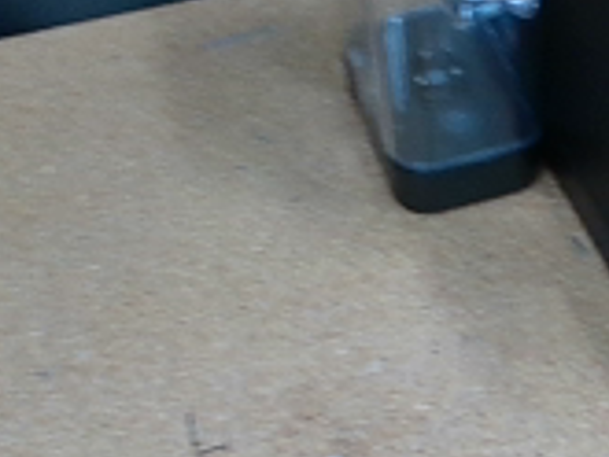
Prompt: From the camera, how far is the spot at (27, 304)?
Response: 53.5 cm.

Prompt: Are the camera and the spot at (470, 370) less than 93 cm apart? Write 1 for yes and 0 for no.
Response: 1

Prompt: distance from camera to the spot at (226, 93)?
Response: 61.7 cm.

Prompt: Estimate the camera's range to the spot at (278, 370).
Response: 49.0 cm.

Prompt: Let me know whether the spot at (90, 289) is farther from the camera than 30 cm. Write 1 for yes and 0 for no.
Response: 1

